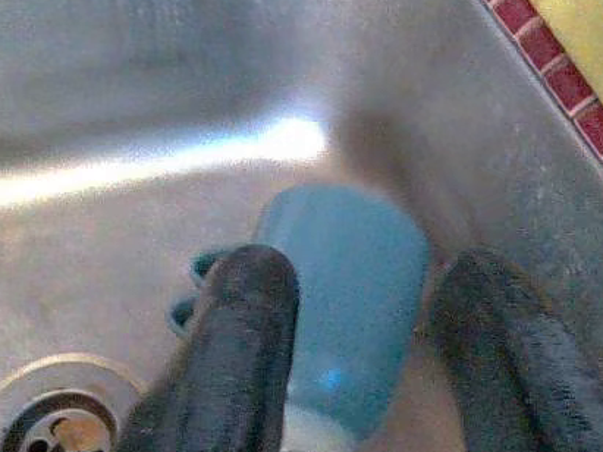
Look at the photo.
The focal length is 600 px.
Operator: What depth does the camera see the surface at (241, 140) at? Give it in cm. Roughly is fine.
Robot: 33 centimetres
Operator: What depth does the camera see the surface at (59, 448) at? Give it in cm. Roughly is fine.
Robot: 27 centimetres
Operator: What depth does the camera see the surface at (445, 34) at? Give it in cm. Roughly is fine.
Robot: 25 centimetres
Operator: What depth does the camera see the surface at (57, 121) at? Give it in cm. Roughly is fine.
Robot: 29 centimetres
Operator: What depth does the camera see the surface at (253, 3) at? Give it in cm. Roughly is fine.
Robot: 26 centimetres
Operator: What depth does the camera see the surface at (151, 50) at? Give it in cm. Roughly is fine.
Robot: 27 centimetres
